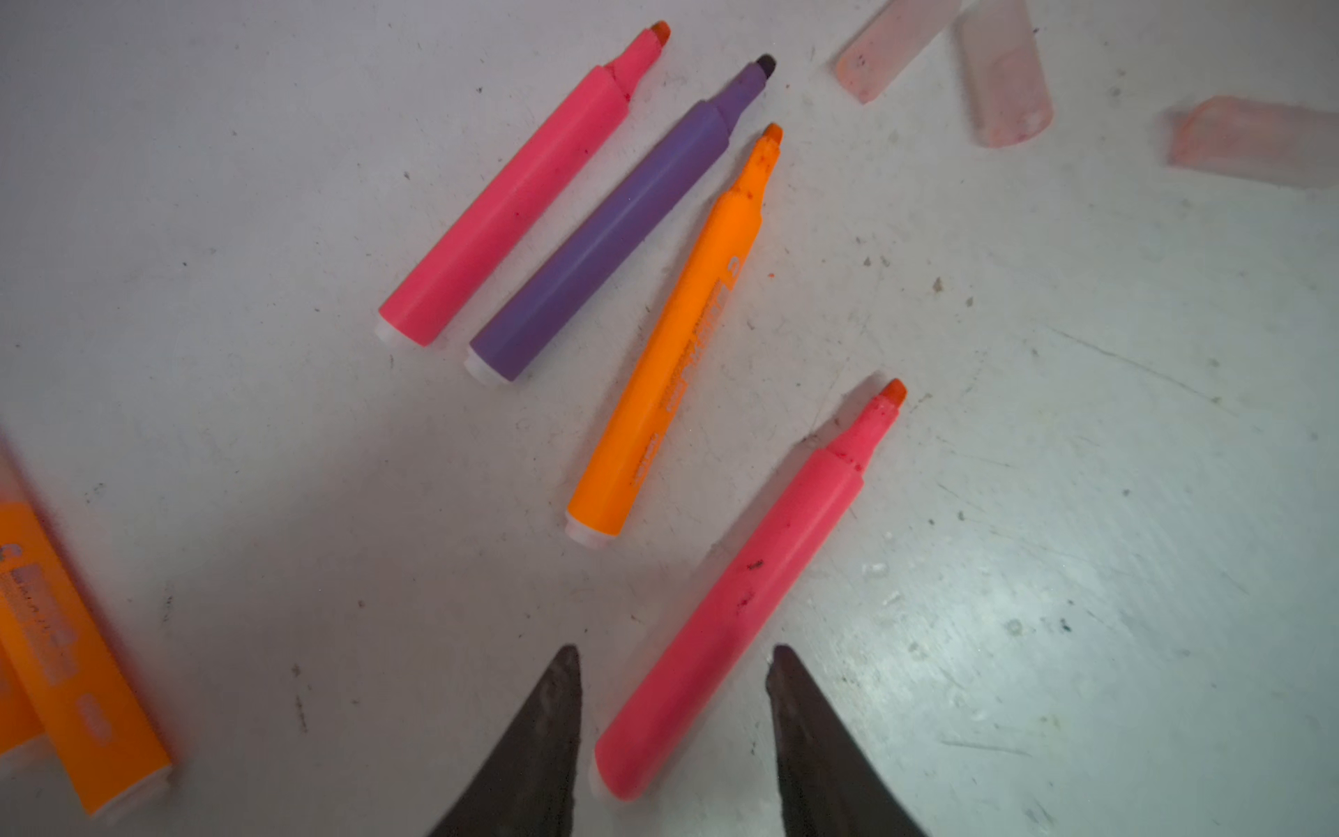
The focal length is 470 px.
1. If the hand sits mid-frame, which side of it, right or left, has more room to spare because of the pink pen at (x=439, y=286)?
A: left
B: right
B
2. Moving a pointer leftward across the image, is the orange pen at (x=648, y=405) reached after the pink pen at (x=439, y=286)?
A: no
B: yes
A
